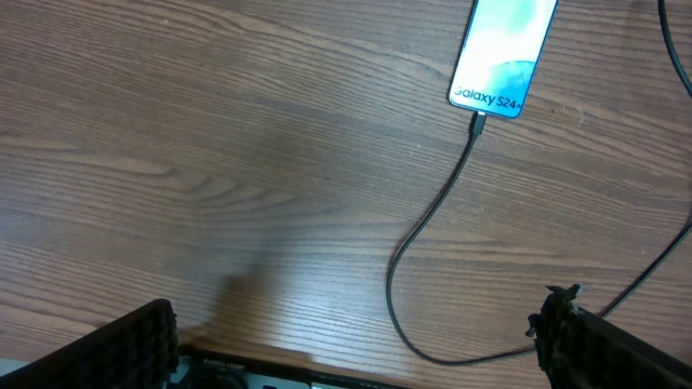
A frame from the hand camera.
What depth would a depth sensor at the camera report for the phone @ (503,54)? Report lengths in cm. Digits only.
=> 33.7
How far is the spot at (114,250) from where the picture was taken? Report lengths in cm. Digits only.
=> 38.1
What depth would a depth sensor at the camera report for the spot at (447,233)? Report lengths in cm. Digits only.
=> 38.4
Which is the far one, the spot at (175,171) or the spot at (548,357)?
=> spot at (175,171)
